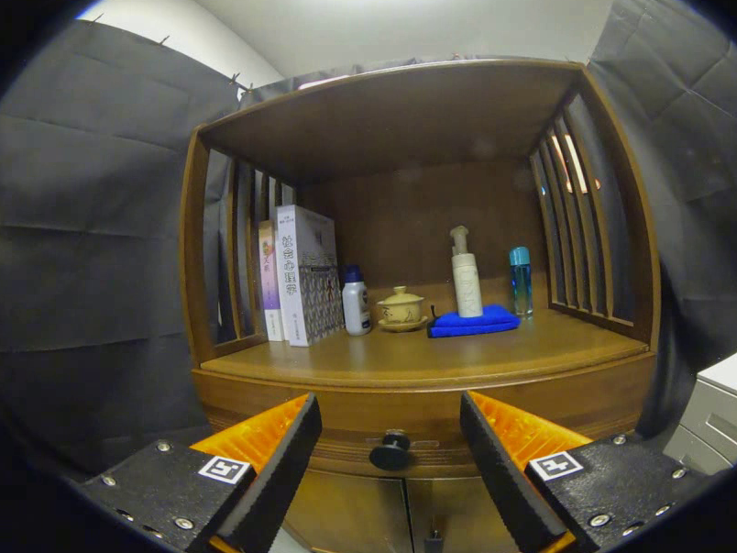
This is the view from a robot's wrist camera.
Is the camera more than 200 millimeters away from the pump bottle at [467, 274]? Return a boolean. true
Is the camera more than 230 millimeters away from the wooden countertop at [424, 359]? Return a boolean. true
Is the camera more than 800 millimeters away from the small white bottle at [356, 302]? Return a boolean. false
